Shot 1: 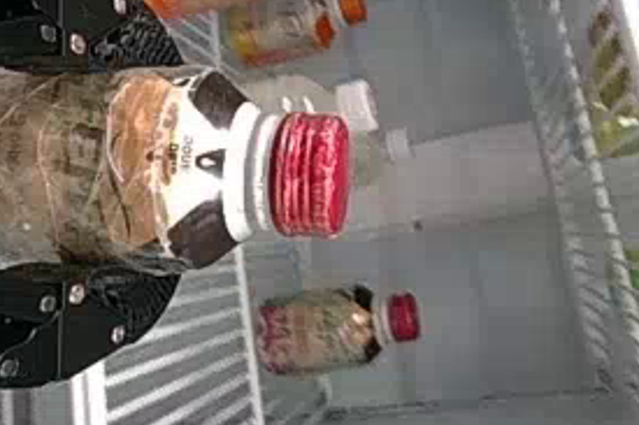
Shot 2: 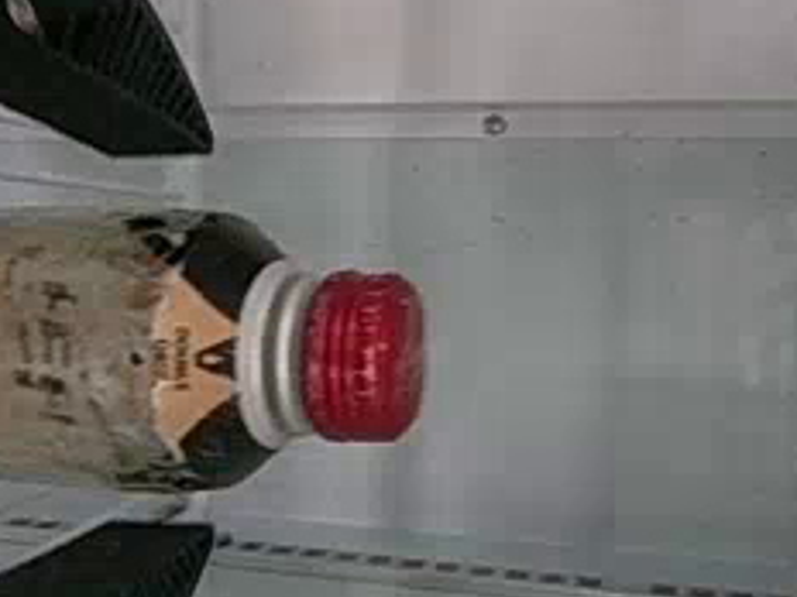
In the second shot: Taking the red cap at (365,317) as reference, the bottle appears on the left side in the photo.
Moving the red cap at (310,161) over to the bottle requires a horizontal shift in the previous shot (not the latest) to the left.
